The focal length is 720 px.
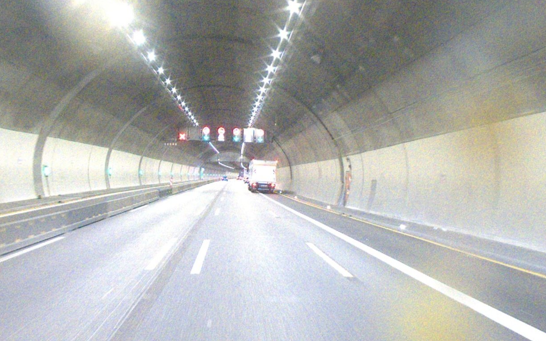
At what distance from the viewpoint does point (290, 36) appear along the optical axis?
3095 cm

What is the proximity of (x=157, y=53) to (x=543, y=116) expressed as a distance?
1019 inches

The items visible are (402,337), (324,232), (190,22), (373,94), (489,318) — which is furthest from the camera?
(190,22)

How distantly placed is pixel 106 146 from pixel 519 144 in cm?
3960

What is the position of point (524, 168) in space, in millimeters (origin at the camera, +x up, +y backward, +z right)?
(43, -17993, 6185)

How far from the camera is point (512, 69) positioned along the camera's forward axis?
16931 millimetres

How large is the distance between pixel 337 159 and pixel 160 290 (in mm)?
39382

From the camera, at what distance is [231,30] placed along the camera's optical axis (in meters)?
34.0

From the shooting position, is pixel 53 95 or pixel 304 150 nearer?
pixel 53 95

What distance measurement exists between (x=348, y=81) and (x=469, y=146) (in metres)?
11.0

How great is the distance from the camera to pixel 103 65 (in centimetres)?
3526

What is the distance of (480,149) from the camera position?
68.8ft

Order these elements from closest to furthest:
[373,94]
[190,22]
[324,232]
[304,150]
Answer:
[324,232] < [373,94] < [190,22] < [304,150]

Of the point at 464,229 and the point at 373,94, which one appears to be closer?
the point at 464,229

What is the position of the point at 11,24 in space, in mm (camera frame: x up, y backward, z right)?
(4484, -23038, -8422)

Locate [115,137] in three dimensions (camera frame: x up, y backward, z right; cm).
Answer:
(244, -5501, -1206)

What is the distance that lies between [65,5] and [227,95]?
3853 centimetres

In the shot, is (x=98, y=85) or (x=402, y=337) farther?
(x=98, y=85)

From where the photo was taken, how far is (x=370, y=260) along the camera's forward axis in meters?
14.2

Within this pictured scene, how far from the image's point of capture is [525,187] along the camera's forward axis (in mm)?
17935

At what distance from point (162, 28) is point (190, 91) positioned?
2465 cm

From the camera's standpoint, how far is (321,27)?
27.4 meters

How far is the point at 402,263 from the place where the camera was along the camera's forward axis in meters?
13.7
